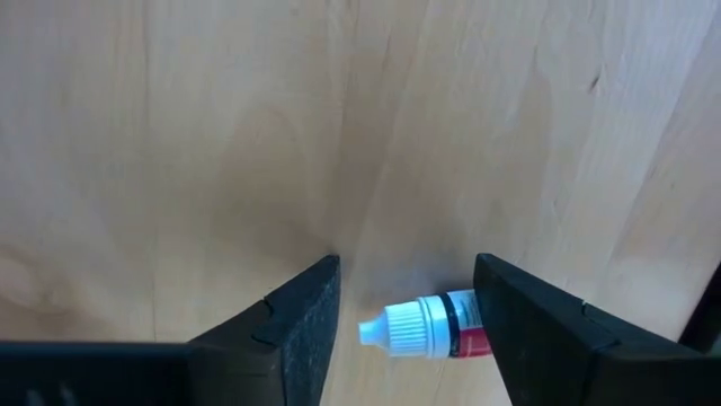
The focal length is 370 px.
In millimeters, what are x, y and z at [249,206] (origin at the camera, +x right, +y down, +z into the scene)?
(-32, 0, 101)

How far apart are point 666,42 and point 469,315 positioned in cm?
9.9

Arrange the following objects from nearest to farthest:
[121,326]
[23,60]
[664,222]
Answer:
1. [23,60]
2. [121,326]
3. [664,222]

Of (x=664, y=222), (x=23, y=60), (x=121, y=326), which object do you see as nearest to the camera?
(x=23, y=60)

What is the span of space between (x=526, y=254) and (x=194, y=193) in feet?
0.34

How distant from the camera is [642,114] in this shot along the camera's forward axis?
112mm

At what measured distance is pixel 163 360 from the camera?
0.117 feet

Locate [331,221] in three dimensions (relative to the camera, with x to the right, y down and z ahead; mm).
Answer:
(-9, 4, 106)

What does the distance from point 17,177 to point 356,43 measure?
9.1 centimetres

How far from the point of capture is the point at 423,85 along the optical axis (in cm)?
9.9

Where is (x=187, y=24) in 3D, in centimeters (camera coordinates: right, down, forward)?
(-4.2, -4.3, 8.6)

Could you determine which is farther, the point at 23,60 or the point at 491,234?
the point at 491,234

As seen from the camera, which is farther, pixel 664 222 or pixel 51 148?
pixel 664 222

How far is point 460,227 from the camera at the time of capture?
11.4 centimetres

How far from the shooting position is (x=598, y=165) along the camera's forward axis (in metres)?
0.12

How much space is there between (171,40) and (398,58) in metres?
0.06

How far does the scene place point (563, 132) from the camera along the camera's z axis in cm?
11.0

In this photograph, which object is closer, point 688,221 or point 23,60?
point 23,60

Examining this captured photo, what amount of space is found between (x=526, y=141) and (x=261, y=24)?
8.0cm

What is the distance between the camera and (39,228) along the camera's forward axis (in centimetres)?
9.4

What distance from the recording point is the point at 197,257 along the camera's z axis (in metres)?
0.10

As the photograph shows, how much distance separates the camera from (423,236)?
0.368ft
